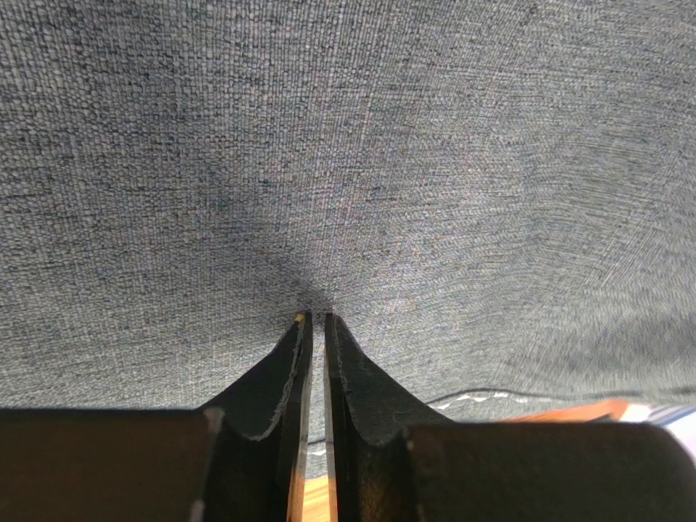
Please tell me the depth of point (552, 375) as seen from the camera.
25.9 centimeters.
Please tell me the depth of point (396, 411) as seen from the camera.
7.7 centimeters.
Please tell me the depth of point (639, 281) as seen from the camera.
22.5 centimeters.
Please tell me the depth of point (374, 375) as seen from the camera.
9.6 centimeters.
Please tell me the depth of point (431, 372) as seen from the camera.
20.7 centimeters.
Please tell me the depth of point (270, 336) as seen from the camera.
14.8 centimeters.
